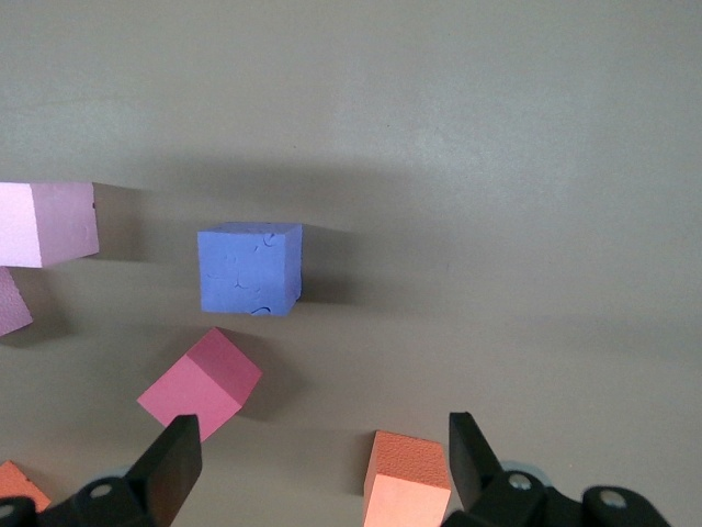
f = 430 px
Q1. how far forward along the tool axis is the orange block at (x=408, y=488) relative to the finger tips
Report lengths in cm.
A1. 14.8 cm

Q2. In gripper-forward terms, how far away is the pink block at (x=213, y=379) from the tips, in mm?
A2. 153 mm

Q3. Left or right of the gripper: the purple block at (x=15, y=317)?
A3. left

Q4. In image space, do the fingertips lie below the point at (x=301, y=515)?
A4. no

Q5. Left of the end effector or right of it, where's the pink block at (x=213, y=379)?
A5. left

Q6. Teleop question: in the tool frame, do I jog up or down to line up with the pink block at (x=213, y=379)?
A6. down

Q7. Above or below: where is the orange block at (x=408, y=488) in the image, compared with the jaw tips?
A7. below

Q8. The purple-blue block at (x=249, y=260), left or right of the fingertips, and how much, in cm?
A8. left: 6.0 cm

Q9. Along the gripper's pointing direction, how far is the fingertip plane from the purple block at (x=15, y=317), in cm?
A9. 20.4 cm

